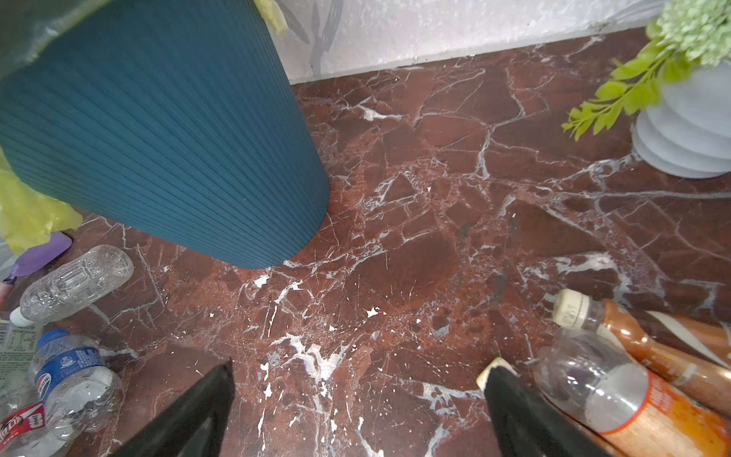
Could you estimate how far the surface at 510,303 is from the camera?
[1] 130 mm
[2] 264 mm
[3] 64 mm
2
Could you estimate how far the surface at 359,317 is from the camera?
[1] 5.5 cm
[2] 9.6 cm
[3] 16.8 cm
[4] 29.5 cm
4
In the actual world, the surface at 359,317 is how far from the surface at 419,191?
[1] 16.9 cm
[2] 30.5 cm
1
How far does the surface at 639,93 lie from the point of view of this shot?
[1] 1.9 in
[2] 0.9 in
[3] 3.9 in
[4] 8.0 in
4
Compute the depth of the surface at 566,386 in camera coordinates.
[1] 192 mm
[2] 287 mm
1
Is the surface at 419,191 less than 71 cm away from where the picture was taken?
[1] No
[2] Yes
2
